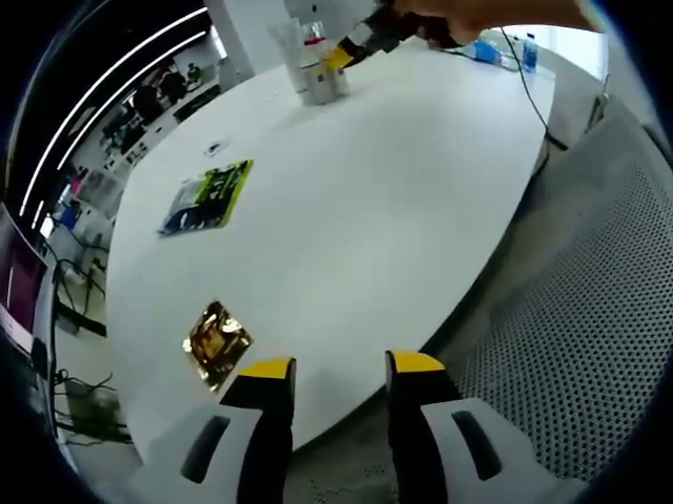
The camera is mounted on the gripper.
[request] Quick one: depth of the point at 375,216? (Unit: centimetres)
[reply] The camera is 18.9 cm from the point at 375,216.
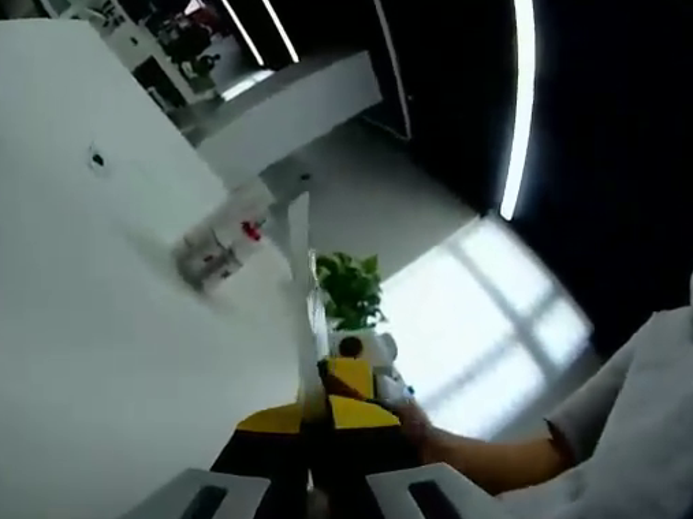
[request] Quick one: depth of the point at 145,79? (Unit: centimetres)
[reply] The camera is 163.2 cm from the point at 145,79.
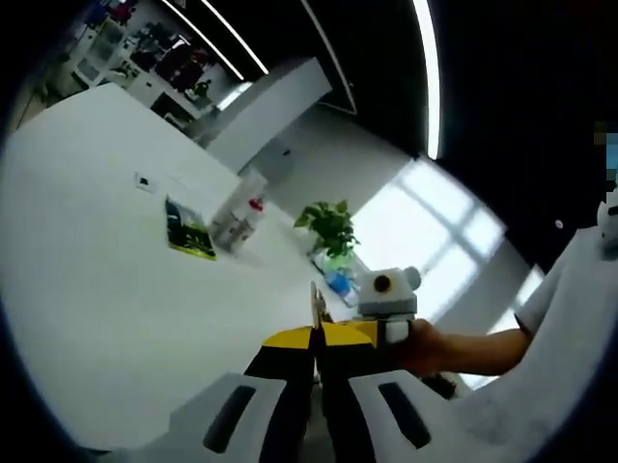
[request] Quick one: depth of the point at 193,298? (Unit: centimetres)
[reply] The camera is 26.2 cm from the point at 193,298.
